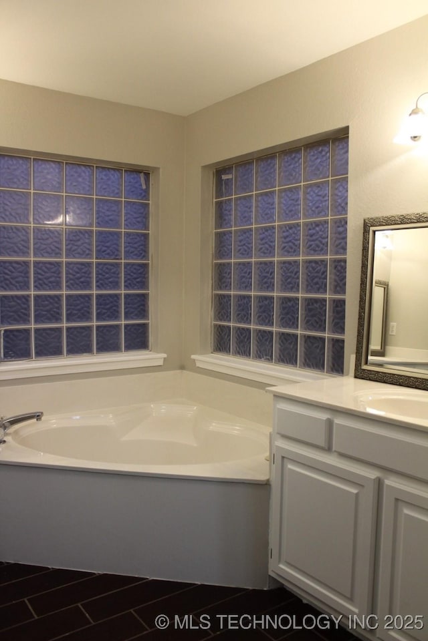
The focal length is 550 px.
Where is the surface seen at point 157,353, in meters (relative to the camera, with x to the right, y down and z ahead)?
(-0.38, 0.22, 3.72)

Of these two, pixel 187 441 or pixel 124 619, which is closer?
pixel 124 619

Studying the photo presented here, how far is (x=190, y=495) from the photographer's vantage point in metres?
2.44

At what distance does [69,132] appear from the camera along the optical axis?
129 inches

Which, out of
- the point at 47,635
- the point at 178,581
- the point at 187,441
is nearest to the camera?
the point at 47,635

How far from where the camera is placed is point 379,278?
247 centimetres

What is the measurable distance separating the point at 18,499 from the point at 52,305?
4.06 ft

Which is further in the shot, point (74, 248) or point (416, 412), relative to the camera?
point (74, 248)

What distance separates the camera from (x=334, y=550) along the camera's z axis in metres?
2.03

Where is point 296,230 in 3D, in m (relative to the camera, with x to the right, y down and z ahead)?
(0.46, -0.51, 3.10)

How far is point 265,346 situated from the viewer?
3316mm

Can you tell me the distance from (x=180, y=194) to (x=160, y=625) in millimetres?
2587

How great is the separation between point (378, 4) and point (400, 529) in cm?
197

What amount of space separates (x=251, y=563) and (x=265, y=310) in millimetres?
1455

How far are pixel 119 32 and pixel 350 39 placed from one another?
104 centimetres

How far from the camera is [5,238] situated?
3.23 meters

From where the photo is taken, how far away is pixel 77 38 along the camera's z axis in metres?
2.51

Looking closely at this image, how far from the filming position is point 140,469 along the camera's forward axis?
2.48 meters

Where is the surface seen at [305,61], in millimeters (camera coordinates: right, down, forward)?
(459, -1295, 2750)

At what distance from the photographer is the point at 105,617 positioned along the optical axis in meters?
2.18

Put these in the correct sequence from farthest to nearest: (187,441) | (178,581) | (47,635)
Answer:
(187,441) → (178,581) → (47,635)

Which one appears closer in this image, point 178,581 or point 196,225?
point 178,581

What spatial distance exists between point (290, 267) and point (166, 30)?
1.37 m
